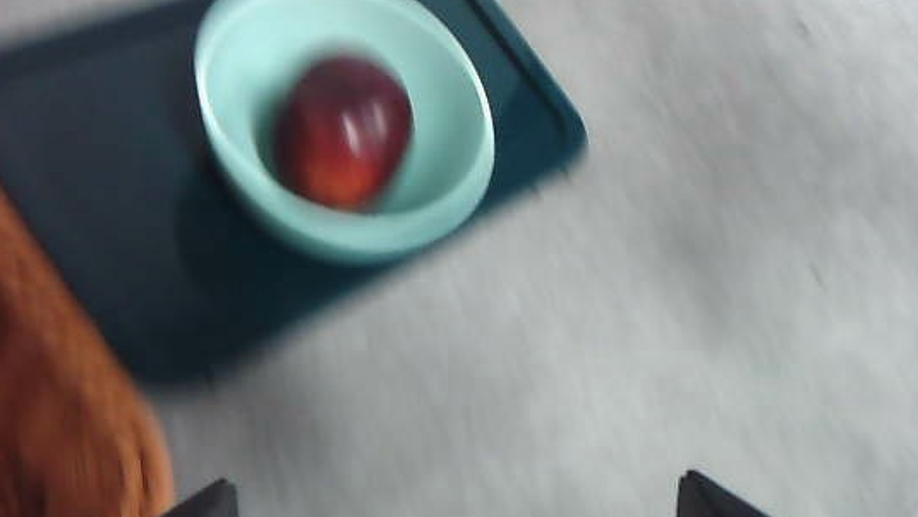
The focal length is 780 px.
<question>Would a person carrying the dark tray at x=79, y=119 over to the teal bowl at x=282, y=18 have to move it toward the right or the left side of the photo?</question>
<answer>right</answer>
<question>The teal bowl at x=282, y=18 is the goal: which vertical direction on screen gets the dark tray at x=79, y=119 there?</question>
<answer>up</answer>
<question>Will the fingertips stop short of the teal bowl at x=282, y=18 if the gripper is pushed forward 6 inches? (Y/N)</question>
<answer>Y</answer>
